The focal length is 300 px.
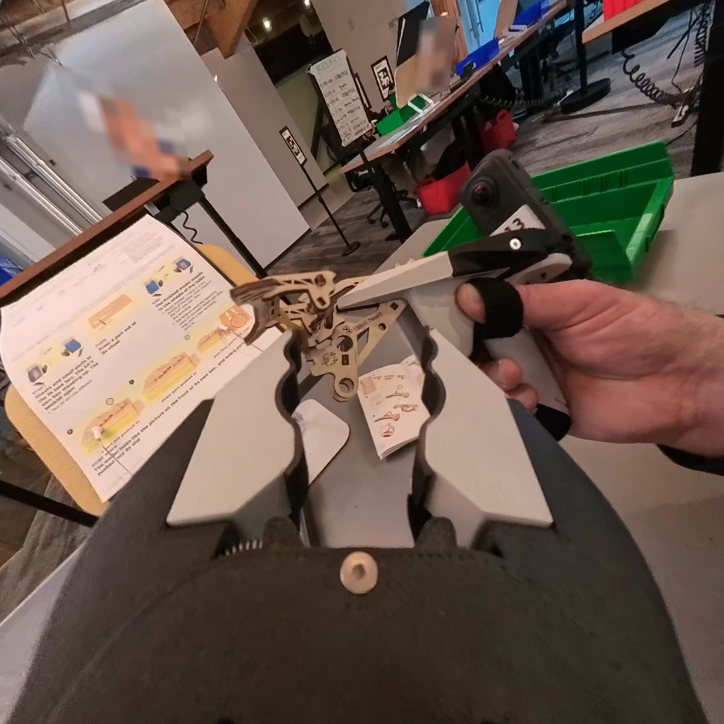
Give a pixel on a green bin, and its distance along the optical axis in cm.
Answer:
[588,219], 51.8 cm

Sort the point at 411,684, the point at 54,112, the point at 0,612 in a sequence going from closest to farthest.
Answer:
the point at 411,684
the point at 0,612
the point at 54,112

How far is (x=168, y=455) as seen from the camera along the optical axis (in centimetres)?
7.4

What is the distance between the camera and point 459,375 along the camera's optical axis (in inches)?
3.96

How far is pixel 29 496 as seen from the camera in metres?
1.347

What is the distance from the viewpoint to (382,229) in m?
3.294

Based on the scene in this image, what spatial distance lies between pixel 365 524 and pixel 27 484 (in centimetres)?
411.2

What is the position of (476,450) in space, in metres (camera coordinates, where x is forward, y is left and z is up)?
(0.075, -0.028, -0.022)

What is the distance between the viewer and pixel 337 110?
1449 millimetres

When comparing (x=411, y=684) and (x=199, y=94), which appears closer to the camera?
(x=411, y=684)

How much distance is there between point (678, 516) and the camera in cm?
23.7

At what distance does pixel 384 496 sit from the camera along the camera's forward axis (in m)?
0.376

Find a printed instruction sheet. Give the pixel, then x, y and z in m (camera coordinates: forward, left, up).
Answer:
(117, 333), at (0.408, 0.329, 0.039)

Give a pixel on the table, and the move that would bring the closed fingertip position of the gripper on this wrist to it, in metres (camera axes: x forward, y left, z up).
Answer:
[634,483], offset (0.113, -0.237, -0.121)

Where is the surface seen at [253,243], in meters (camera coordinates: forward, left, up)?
(4.463, 1.598, 1.737)

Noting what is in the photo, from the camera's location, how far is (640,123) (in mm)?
2049

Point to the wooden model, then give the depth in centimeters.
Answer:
[333,333], 16.1 centimeters

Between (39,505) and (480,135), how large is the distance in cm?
408.6

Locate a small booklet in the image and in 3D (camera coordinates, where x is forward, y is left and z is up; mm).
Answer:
(391, 407), at (447, -44, -67)

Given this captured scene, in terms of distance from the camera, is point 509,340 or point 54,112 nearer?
point 509,340

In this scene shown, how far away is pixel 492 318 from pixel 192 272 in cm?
43.3

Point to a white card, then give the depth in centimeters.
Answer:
[321, 430], 51.1 centimeters

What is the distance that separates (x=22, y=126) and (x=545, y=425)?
505.4 cm
